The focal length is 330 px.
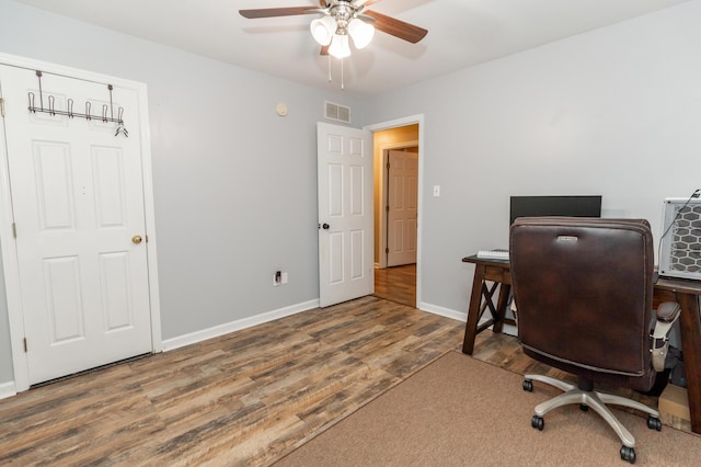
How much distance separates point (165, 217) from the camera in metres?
2.74

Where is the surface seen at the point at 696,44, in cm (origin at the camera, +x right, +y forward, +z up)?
(219, 211, 120)

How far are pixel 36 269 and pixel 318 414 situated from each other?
2.10 metres

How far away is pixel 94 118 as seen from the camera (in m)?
2.38

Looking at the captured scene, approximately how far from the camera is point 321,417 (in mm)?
1900

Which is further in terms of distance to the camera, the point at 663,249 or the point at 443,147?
the point at 443,147

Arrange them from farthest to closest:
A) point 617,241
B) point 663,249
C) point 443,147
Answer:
point 443,147, point 663,249, point 617,241

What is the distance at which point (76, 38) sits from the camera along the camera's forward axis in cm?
229

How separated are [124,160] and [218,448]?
6.94ft

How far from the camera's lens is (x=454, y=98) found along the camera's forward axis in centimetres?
329

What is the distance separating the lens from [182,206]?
9.25ft

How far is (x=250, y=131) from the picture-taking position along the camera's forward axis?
125 inches

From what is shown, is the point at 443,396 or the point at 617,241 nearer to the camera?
the point at 617,241

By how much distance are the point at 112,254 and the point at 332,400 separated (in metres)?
1.95

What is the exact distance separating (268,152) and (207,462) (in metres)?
2.58

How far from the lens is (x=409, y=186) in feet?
20.5

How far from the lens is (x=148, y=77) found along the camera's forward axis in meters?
2.59

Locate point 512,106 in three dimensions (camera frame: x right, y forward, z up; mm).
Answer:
(1422, 2936, 1114)

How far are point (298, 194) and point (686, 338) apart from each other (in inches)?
123

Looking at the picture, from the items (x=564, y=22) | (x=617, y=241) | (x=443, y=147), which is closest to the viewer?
(x=617, y=241)

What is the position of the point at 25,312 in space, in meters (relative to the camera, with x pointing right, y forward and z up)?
(-2.15, 2.21, -0.53)

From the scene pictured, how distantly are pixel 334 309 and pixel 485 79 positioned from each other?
2761 millimetres

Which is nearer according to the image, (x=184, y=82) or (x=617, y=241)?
(x=617, y=241)
